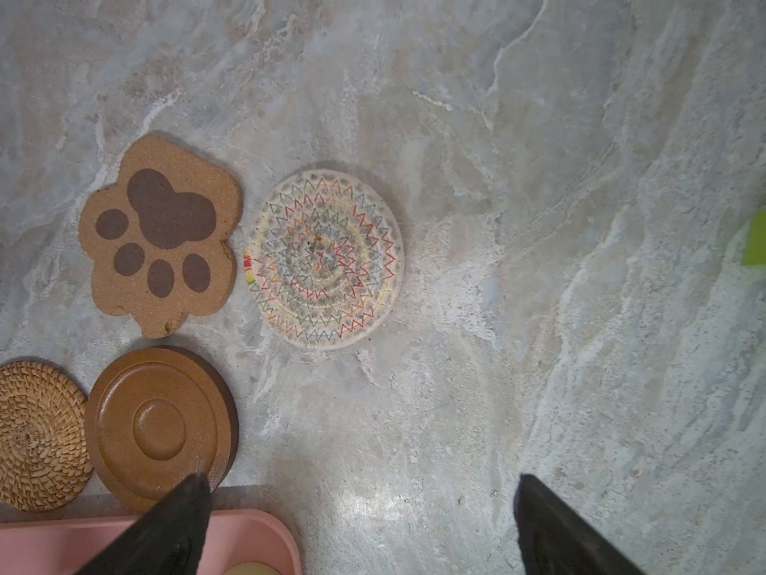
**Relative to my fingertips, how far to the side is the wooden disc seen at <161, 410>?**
14.2 centimetres to the left.

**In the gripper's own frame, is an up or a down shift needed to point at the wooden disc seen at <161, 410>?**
Down.

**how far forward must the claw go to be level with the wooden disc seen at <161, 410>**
Approximately 11.2 centimetres.

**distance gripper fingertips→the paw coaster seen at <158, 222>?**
Approximately 21.8 centimetres.

